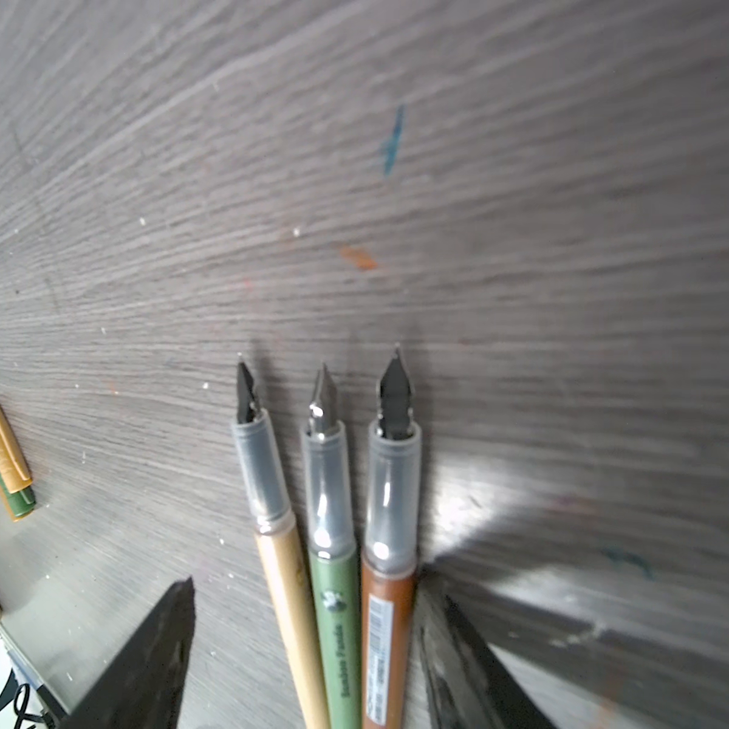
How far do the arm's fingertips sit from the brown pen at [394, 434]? 4.5 cm
